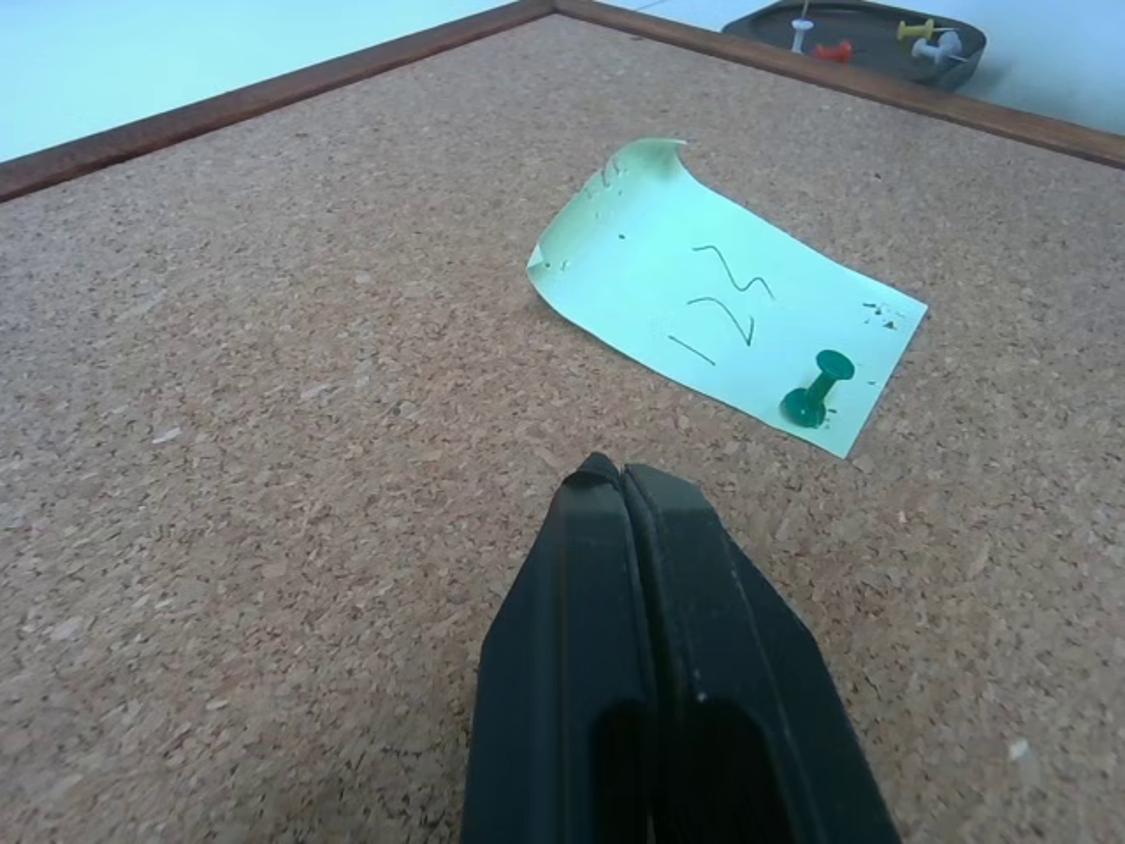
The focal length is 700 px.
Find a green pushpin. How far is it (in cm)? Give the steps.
Pixel: (812, 389)
Endpoints: (795, 423), (839, 353)
Apparent span = sqrt((839 - 795)^2 + (423 - 353)^2) = 83 px
True span: about 1.5 cm
Depth = focal length * true span / apparent span = 700 * 1.5 / 83 = 12.7 cm
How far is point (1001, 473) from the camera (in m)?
0.116
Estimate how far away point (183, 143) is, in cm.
19.6
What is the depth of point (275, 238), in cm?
16.1
